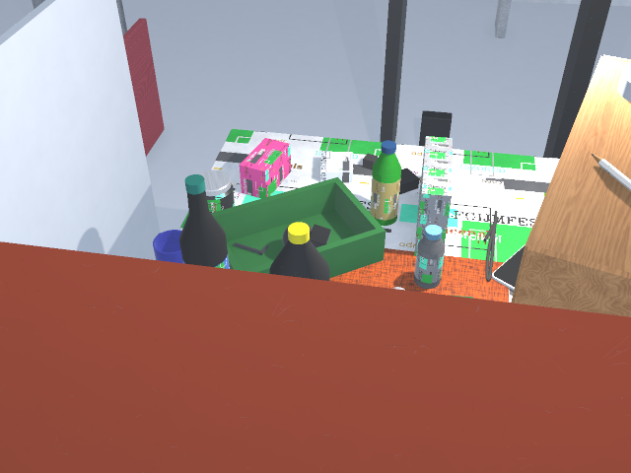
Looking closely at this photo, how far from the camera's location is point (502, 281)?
1321 mm

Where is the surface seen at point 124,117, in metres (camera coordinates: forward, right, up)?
(1.734, -0.474, 0.295)

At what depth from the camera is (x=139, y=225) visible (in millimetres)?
1902

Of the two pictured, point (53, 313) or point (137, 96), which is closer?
point (53, 313)

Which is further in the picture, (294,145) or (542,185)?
(294,145)

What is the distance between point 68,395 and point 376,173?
851 mm

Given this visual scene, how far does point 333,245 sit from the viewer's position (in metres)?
1.299

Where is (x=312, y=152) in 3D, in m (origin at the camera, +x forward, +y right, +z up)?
(1.687, -0.008, 0.204)

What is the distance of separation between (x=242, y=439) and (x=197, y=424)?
0.045m

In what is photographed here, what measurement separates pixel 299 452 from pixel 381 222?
0.840m

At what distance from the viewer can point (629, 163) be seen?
0.810 metres

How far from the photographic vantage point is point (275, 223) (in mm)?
1450

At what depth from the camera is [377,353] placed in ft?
1.841

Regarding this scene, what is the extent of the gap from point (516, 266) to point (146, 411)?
0.882m

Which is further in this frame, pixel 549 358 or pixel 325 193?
pixel 325 193

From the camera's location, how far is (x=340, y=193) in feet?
4.750

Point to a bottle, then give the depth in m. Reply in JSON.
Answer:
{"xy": [430, 258], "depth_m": 1.269}

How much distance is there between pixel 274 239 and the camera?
1425 mm
